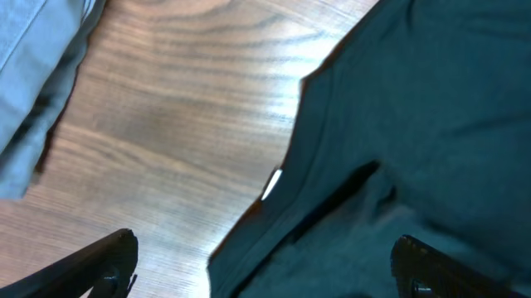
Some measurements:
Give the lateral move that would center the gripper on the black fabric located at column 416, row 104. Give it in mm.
right by 116 millimeters
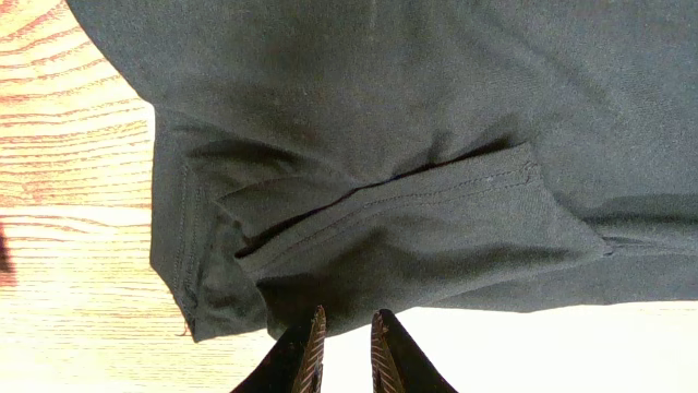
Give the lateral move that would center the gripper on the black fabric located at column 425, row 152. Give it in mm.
right by 37 millimeters
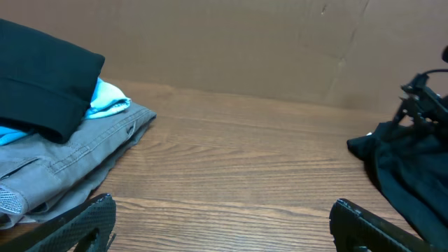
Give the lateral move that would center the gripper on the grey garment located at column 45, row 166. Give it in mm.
left by 171 millimeters
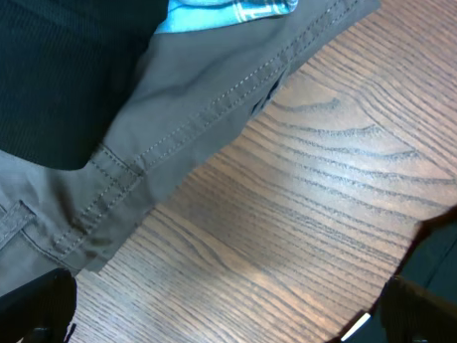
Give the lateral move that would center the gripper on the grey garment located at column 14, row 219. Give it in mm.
left by 100 millimeters
